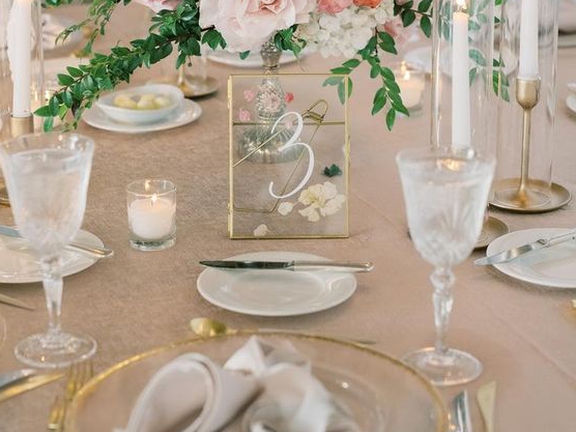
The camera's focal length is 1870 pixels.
Measured end to end, the silver butter knife at [287, 264] is approximately eighteen centimetres.
The physical length of the glass stemware at [443, 241] comes to roughly twenty-one centimetres.
